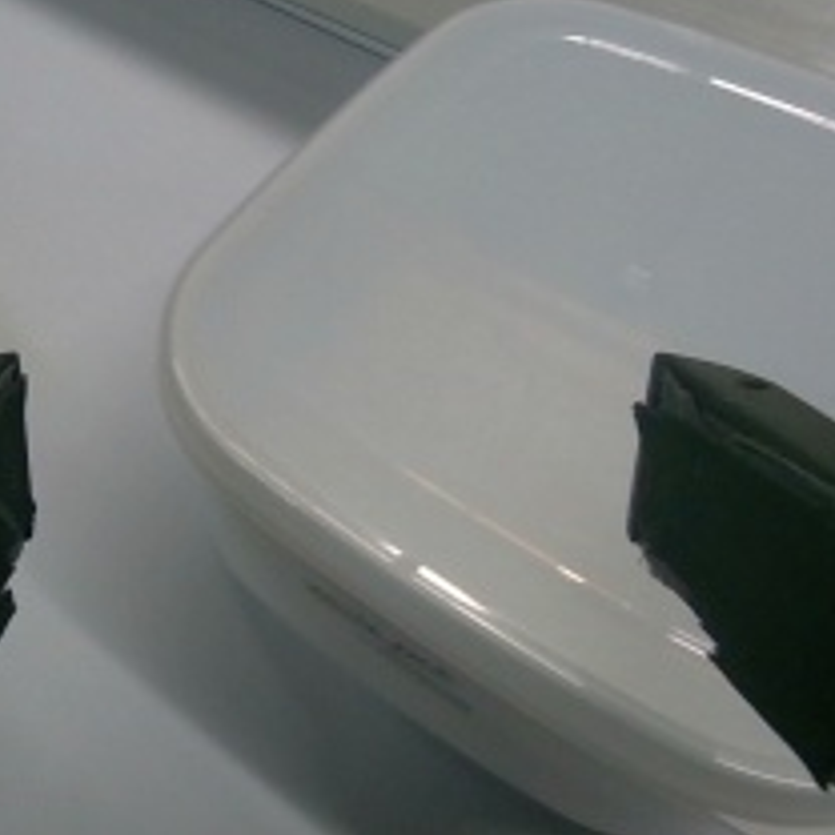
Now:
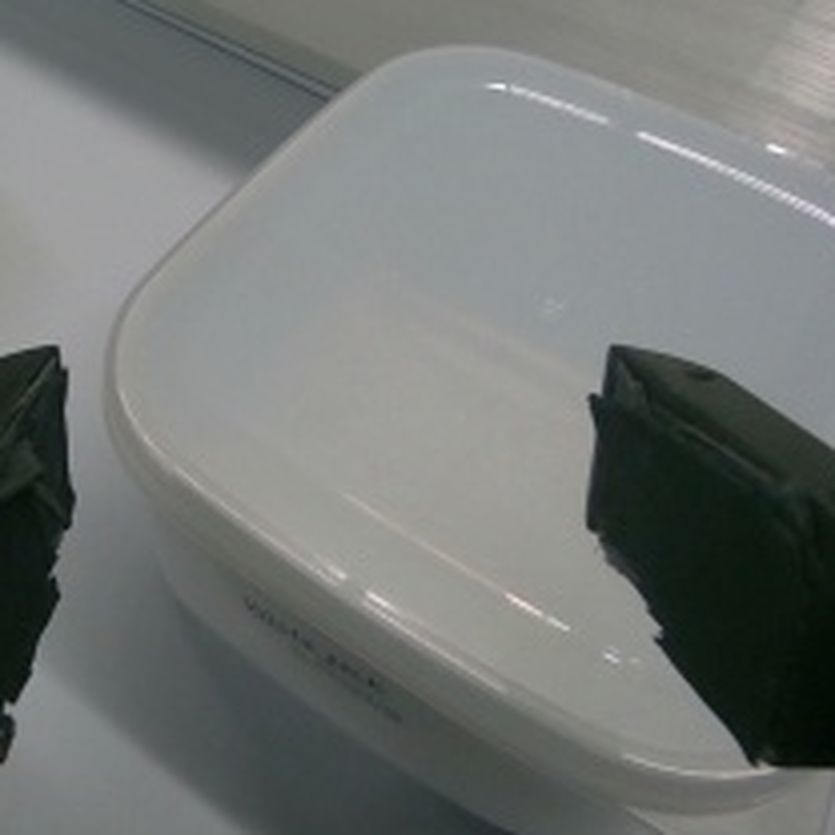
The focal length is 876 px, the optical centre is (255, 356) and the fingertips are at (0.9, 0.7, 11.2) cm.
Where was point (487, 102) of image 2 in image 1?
[562, 56]
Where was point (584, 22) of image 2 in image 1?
out of view
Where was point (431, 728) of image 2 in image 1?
[499, 717]
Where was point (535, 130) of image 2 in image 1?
[614, 86]
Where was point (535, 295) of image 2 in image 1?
[613, 263]
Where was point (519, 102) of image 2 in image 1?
[597, 55]
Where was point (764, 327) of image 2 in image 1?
out of view
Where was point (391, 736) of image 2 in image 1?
[461, 727]
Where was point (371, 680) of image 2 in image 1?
[439, 669]
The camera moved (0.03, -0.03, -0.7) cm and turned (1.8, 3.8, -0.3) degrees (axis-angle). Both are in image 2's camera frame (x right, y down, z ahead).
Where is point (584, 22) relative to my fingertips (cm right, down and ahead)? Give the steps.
Same point in image 1: out of view, so can't triangulate
Estimated depth ≈ 27.8 cm
Right of the camera = (x - centre x) · depth / focal length = (584 - 255) · 27.8 / 876 = 10.4 cm
Down from the camera = (y - centre y) · depth / focal length = (22 - 356) · 27.8 / 876 = -10.6 cm
From the fingertips = (right, down, depth) - fingertips = (10.4, -10.6, 27.8) - (0.9, 0.7, 11.2) = (9.5, -11.3, 16.6) cm
Between the fingers? no
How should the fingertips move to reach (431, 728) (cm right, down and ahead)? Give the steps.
Same point in image 1: (499, 717)
Lens distortion: small
Without the rotation = (499, 717) rotated by (-1.8, -3.8, 0.3) degrees = (438, 745)
Parallax in y = 745 - 728 = 17 px
Pixels from centre = 745 - 356 = 389 px
Depth = (focal length · move down - pixels from centre · move ahead) / parallax = (876 · (-0.03) - 389 · (-0.7)) / 17 = (-26.28 - (-272.3)) / 17 = 246.02 / 17 = 14.5 cm
Right of the camera = (x - centre x) · depth / focal length = (431 - 255) · 14.5 / 876 = 2.9 cm
Down from the camera = (y - centre y) · depth / focal length = (728 - 356) · 14.5 / 876 = 6.2 cm
From the fingertips = (right, down, depth) - fingertips = (2.9, 6.2, 14.5) - (0.9, 0.7, 11.2) = (2.0, 5.5, 3.3) cm
Between the fingers? no
